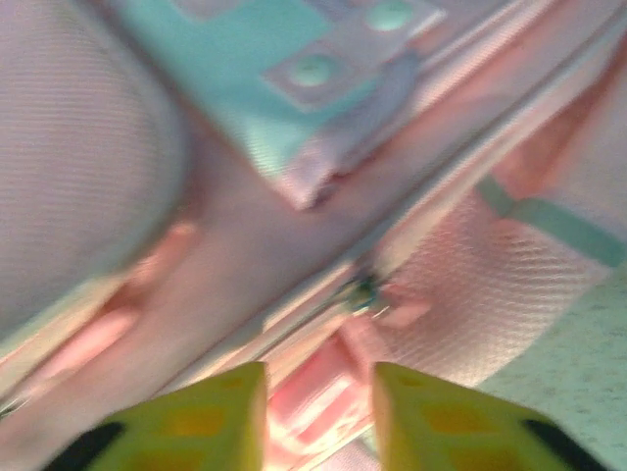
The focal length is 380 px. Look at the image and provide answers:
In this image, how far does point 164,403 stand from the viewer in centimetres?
7.0

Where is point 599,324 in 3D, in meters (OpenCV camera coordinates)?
(0.136, 0.040, 0.181)

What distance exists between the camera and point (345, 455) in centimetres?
18.9

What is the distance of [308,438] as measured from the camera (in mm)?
130

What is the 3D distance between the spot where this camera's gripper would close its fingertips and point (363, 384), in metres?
0.04

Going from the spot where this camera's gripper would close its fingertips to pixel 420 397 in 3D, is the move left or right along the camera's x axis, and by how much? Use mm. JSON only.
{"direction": "right", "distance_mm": 18}

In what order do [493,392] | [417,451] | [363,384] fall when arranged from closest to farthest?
[417,451], [363,384], [493,392]

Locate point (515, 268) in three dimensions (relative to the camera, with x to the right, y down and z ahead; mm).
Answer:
(64, 9, 121)

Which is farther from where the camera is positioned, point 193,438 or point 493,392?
point 493,392

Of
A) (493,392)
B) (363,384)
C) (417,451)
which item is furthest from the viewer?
(493,392)

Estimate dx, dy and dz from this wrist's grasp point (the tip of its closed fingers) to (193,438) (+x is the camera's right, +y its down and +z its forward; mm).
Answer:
(-20, -4, -34)

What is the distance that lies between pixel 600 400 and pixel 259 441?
0.587ft

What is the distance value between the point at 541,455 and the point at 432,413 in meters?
0.02

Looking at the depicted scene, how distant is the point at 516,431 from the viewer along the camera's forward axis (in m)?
0.06

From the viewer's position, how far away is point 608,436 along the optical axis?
17.5 centimetres

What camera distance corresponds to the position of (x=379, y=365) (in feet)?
0.28

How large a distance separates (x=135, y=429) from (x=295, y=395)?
0.07 metres

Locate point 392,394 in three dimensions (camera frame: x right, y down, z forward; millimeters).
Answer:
(15, 29, 72)

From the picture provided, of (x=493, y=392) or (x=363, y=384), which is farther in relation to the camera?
(x=493, y=392)

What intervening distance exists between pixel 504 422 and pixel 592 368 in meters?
0.16

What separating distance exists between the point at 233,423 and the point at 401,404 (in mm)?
29

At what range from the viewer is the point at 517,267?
0.12 m

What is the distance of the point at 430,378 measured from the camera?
0.08 m

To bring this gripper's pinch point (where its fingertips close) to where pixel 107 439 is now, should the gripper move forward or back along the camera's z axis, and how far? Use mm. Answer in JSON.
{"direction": "back", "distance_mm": 34}

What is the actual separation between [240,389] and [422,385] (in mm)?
36

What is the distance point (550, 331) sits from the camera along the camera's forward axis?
0.606ft
